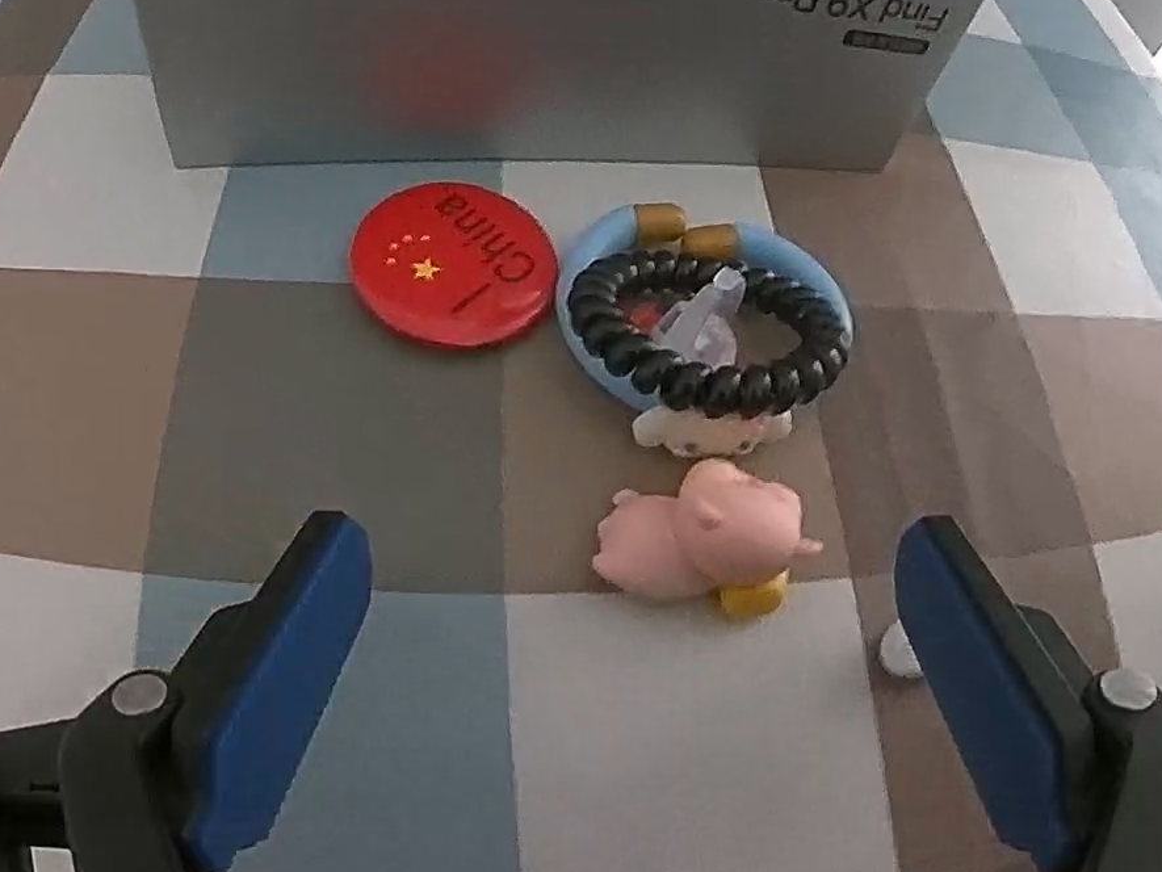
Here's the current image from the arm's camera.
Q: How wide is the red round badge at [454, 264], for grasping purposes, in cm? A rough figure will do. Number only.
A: 4
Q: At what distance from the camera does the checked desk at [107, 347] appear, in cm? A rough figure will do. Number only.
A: 13
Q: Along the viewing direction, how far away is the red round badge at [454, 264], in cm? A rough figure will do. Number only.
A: 16
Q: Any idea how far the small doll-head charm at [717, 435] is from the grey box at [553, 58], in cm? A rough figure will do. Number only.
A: 8
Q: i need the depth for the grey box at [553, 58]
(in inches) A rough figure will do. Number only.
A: 6
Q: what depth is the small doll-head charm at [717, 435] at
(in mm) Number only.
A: 141
